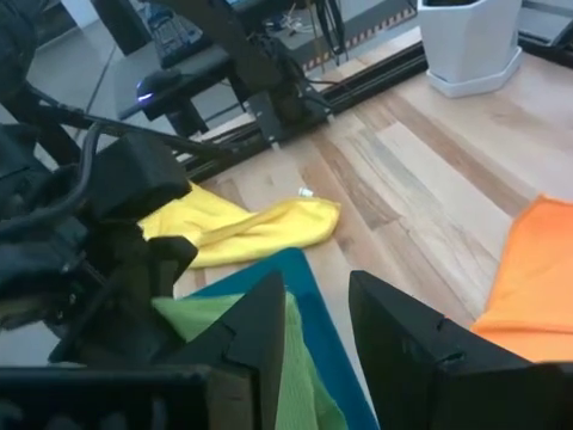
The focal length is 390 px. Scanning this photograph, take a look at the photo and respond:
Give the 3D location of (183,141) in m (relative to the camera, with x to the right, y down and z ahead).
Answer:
(-0.177, -0.125, 0.660)

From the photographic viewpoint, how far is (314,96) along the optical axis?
70.2cm

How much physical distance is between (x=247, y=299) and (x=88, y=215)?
0.507 feet

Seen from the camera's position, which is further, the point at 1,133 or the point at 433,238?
the point at 433,238

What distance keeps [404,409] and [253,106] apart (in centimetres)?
74.5

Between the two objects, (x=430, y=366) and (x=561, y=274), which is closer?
(x=430, y=366)

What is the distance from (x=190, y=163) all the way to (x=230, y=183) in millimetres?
101

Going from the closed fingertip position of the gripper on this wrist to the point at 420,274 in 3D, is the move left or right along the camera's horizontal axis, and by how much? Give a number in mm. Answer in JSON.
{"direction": "right", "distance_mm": 131}

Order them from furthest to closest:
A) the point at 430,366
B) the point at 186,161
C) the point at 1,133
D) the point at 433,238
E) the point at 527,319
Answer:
the point at 186,161, the point at 433,238, the point at 527,319, the point at 1,133, the point at 430,366

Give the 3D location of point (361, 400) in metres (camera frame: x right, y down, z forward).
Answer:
(0.064, 0.158, 0.330)

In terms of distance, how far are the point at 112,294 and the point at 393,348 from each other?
0.157 meters

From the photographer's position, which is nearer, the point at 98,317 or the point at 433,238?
the point at 98,317

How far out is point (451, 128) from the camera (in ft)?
1.804

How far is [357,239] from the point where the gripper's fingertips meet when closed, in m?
0.369

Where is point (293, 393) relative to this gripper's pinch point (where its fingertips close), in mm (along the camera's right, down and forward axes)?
(-6, 62, 67)

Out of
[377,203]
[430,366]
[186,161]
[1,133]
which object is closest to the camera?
[430,366]

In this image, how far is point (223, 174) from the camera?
2.268 feet

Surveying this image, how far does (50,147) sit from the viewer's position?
59.0 centimetres

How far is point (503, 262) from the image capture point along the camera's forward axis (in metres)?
0.377

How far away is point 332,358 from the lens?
0.367 m

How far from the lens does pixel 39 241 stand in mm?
153

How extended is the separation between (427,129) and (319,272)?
0.279 metres

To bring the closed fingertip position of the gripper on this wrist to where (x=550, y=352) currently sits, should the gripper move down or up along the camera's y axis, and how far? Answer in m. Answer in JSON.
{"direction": "down", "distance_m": 0.089}

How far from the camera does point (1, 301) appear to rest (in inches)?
5.43

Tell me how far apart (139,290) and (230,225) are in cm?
33.9

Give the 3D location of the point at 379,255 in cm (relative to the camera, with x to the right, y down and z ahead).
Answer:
(10.5, 4.5, 44.3)

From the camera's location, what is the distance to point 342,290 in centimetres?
42.7
